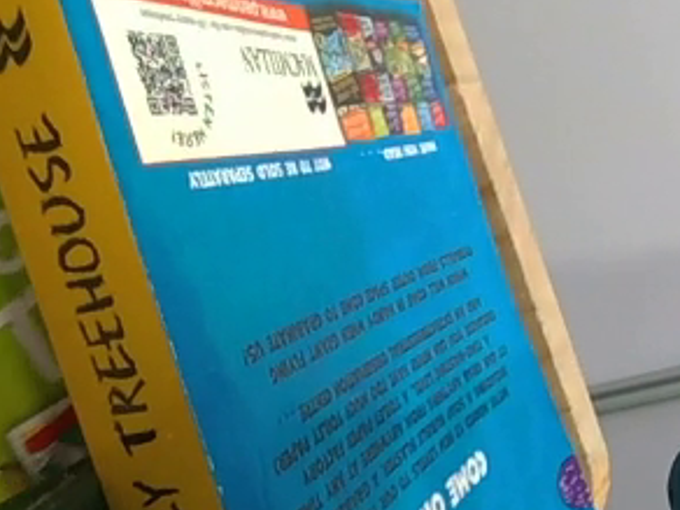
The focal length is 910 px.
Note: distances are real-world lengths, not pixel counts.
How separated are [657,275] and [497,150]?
0.608 m

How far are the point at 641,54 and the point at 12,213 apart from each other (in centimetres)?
49.3

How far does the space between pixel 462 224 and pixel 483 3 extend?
33.5cm

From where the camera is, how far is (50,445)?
140mm

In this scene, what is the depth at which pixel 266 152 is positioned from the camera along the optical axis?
15.1 centimetres

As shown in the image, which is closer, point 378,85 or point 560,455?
point 378,85

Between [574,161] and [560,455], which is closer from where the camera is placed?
[560,455]

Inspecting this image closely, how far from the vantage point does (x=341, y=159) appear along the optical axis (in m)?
0.173

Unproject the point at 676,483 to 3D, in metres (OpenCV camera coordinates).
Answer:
(0.053, 0.036, 0.137)

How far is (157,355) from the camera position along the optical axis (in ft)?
0.399

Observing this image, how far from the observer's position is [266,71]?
0.157 metres

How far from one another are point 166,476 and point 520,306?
0.138 metres

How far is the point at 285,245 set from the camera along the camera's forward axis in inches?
5.90

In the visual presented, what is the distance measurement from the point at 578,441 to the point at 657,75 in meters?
0.386

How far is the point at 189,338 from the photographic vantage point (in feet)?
0.408

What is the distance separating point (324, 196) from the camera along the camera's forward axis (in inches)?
6.45

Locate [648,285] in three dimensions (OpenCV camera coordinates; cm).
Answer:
(28.7, 2.8, 82.1)

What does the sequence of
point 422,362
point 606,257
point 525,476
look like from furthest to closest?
1. point 606,257
2. point 525,476
3. point 422,362

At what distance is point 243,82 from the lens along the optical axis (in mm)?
150

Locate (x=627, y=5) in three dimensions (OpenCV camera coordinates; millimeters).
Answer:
(163, -141, 514)

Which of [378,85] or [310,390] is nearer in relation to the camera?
[310,390]

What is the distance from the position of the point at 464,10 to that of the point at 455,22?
0.938ft

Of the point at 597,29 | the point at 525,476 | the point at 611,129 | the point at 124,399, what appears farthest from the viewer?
the point at 611,129
